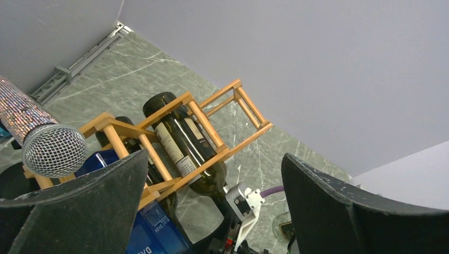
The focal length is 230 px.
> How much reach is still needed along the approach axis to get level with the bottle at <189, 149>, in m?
about 0.152 m
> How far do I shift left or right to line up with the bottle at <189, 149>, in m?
0.058 m to the left
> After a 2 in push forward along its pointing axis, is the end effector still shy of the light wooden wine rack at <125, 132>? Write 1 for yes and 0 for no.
1
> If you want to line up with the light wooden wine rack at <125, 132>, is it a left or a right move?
left
